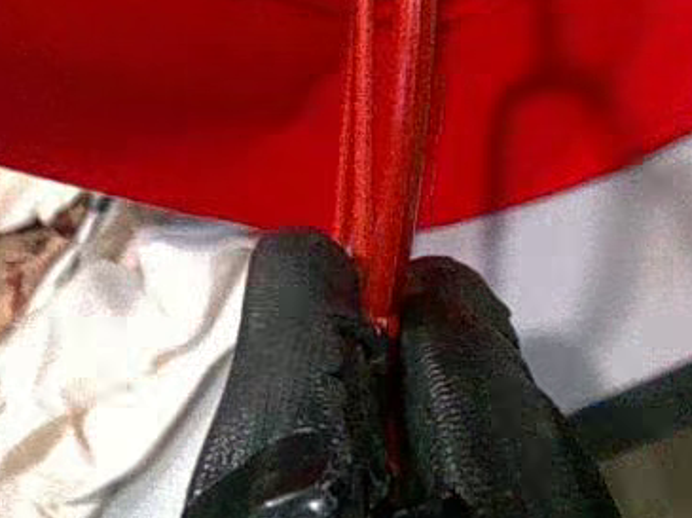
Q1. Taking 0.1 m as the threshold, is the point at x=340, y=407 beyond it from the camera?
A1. no

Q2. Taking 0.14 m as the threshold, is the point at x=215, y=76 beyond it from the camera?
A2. yes

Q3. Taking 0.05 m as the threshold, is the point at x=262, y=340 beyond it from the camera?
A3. yes

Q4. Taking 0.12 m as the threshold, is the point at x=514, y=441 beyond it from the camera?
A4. no

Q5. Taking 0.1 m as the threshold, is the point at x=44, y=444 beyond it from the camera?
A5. yes

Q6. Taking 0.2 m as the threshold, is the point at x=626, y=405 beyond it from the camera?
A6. no

